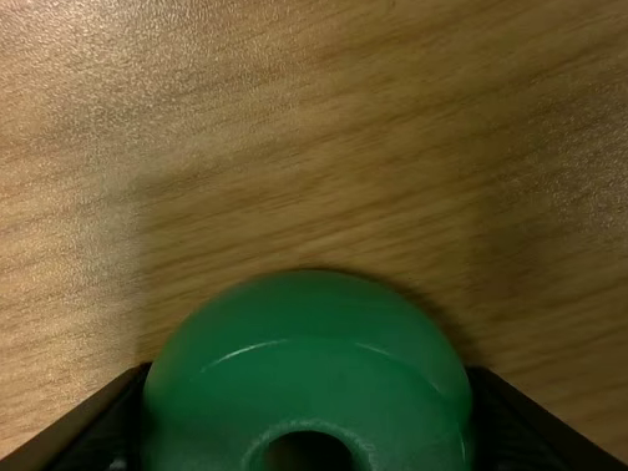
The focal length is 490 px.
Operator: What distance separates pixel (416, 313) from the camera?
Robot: around 84 millimeters
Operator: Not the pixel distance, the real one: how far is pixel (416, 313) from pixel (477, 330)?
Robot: around 17 millimeters
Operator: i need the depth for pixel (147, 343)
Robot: around 92 millimeters
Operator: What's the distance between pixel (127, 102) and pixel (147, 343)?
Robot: around 44 millimeters
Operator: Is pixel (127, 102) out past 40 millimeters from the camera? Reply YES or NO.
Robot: YES
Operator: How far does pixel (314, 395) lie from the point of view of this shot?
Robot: around 74 millimeters
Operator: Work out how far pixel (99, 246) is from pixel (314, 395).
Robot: around 45 millimeters
